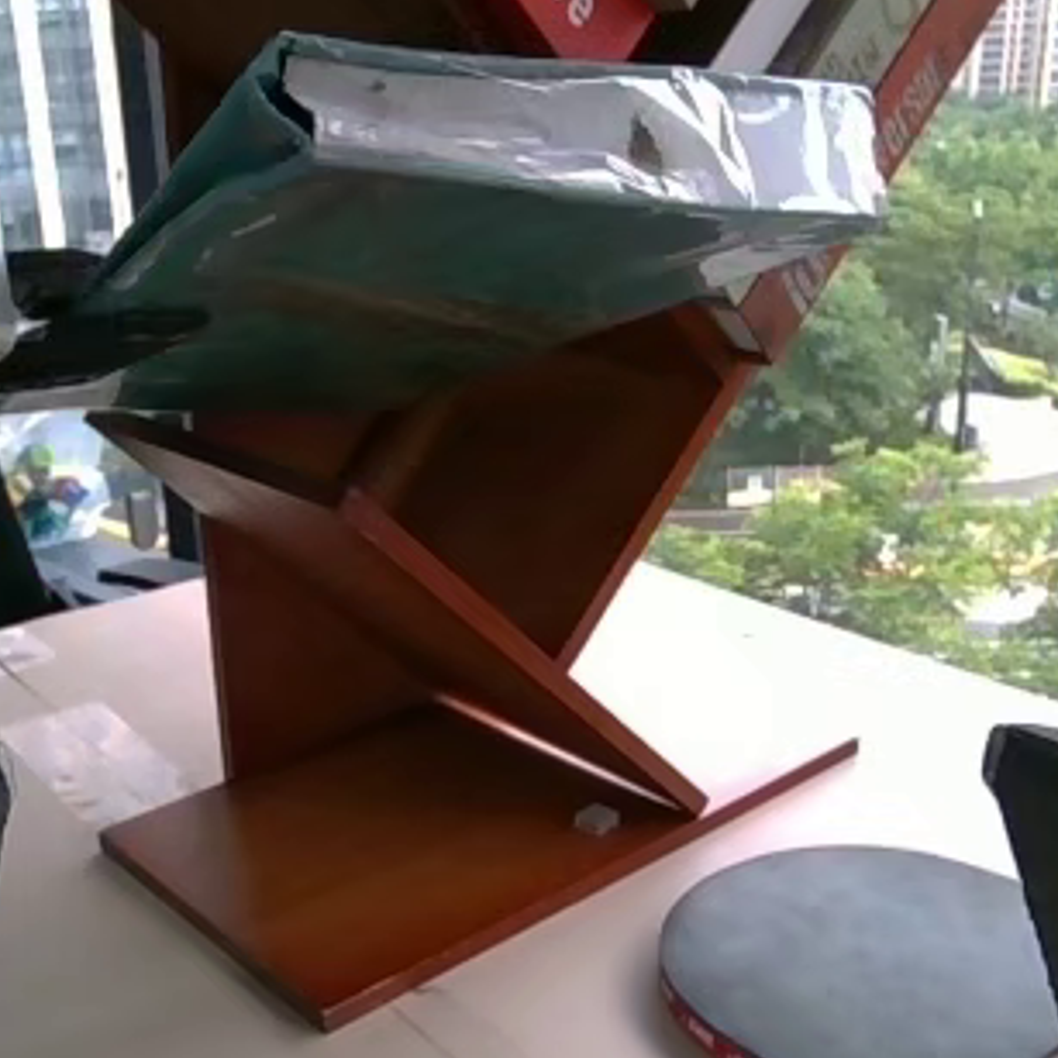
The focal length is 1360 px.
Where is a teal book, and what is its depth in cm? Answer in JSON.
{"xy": [456, 218], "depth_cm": 26.2}
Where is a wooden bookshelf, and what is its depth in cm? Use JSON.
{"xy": [422, 739], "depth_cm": 60.1}
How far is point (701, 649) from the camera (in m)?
0.706
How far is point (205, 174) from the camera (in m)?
0.251
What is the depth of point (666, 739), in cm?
59.8
